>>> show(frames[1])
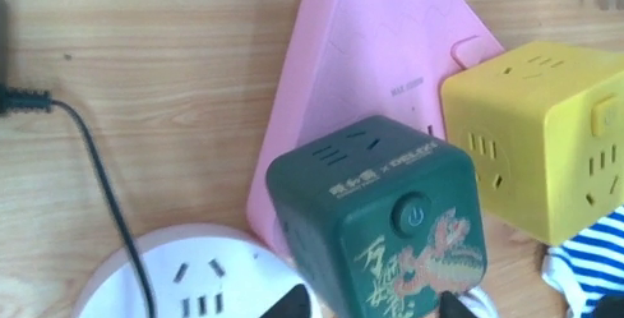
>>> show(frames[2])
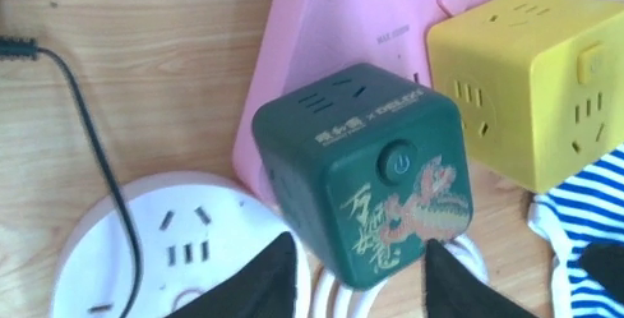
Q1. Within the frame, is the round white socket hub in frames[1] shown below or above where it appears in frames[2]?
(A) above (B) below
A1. (B)

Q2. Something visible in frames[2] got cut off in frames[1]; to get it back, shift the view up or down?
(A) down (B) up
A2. (A)

